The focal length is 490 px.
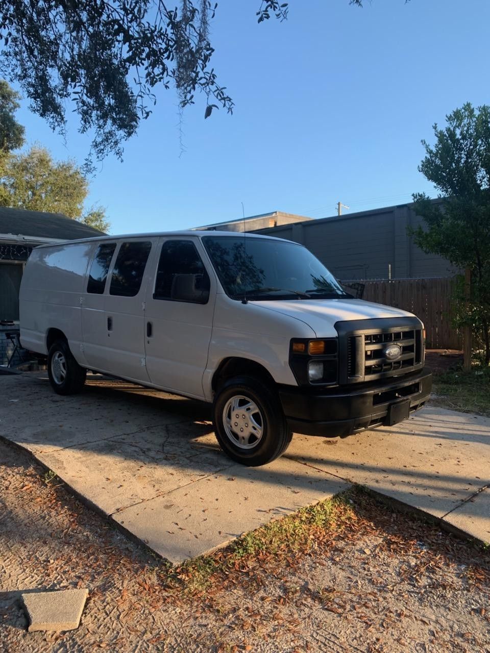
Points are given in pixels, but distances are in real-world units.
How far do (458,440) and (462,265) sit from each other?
15.1 feet

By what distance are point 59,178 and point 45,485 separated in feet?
99.9

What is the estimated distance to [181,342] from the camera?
4855mm

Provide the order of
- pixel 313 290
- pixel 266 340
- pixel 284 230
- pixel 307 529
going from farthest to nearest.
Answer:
pixel 284 230 → pixel 313 290 → pixel 266 340 → pixel 307 529

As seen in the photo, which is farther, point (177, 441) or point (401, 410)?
point (177, 441)

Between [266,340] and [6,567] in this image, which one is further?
[266,340]

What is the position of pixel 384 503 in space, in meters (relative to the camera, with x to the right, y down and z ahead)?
(1.10, 1.40, 3.86)

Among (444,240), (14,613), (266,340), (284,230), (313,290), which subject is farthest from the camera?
(284,230)

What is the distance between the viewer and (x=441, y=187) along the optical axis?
901 cm

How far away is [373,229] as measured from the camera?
61.1 feet

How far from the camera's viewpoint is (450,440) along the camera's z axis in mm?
5340

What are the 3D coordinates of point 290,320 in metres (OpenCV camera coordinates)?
(0.36, -0.05, 3.89)

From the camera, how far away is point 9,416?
5.83 metres

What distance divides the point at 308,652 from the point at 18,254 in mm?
11517

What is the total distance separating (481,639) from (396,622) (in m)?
0.41

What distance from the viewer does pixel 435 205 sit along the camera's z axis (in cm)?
1323

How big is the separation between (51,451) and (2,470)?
43 centimetres

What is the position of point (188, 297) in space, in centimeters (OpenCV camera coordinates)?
(-54, -28, 466)

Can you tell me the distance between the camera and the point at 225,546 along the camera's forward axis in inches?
125

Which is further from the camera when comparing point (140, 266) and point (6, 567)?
point (140, 266)

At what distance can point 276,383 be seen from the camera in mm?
4035

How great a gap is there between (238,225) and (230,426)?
21.7 meters

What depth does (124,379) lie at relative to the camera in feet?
19.1
